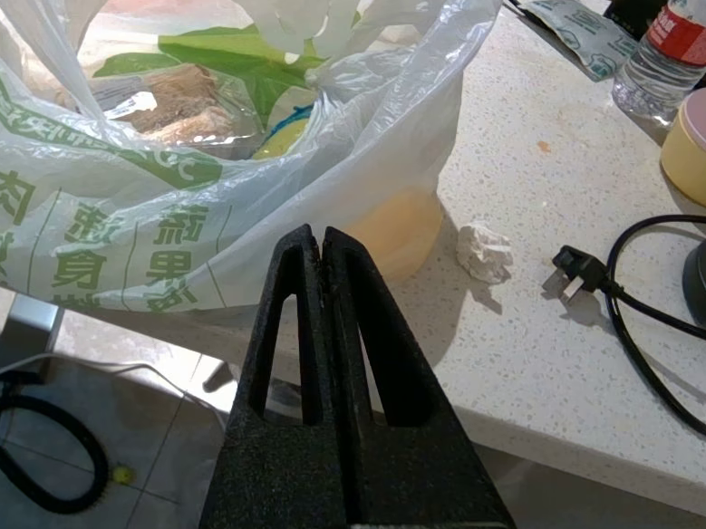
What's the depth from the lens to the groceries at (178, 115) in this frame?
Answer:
Roughly 43.3 cm.
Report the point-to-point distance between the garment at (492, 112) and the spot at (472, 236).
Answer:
I'd need a view that shows the garment, and this one doesn't.
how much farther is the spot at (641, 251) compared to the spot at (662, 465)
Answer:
Roughly 12.2 cm.
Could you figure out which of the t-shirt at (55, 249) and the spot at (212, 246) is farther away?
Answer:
I can't tell, because I don't see any t-shirt.
